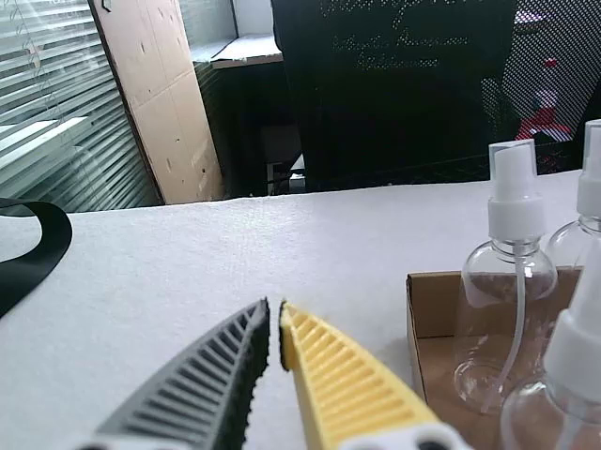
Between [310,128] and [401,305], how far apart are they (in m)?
0.365

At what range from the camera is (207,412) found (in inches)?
3.43

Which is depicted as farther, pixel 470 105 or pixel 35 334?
pixel 470 105

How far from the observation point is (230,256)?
42.1 centimetres

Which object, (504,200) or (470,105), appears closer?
(504,200)

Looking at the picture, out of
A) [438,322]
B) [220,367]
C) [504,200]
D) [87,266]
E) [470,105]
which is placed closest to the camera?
[220,367]

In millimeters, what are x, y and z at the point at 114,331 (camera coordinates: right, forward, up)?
(-145, 348, -89)

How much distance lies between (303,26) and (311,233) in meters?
0.283

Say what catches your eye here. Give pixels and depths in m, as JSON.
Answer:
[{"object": "black strap", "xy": [52, 247], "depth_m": 0.464}]

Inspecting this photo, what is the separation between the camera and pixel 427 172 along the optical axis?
0.647 m

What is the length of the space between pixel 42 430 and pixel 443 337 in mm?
271

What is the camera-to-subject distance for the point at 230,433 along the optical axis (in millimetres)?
88

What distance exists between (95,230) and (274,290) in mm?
240

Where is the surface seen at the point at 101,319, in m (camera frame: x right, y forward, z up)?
(-0.162, 0.363, -0.083)

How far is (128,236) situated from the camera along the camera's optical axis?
0.466 meters

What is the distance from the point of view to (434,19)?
20.63 inches

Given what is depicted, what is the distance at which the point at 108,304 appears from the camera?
378 mm

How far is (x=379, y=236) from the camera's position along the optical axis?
0.425 meters
